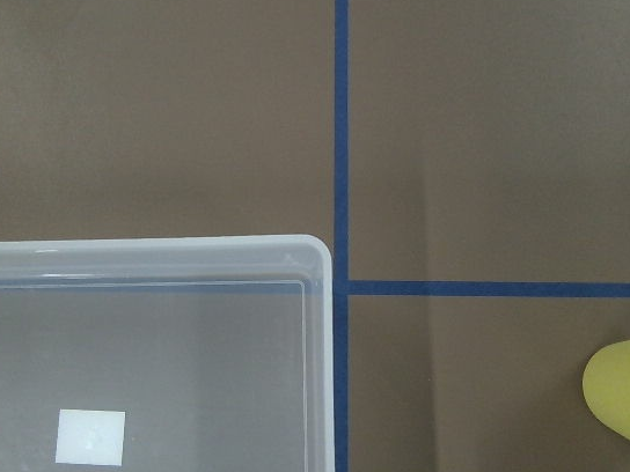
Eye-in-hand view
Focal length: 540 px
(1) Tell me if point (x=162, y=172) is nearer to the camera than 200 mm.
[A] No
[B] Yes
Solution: A
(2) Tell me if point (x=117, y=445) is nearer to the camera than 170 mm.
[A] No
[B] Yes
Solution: A
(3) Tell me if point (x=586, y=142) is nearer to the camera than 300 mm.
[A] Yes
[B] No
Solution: B
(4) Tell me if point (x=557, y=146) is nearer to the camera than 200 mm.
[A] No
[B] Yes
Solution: A
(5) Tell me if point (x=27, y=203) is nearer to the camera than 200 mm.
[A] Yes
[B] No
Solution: B
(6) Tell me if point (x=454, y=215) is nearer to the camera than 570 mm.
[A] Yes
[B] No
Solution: A
